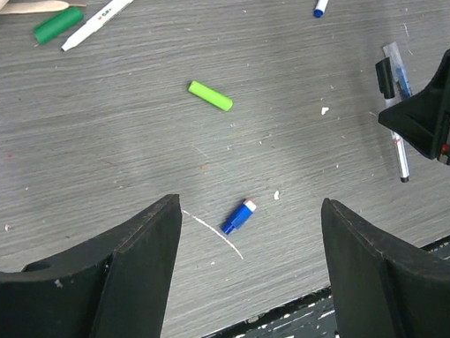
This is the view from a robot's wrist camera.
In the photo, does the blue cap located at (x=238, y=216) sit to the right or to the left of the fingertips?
left
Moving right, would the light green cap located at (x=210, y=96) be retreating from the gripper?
no
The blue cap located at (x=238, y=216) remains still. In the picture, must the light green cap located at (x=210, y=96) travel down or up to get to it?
down
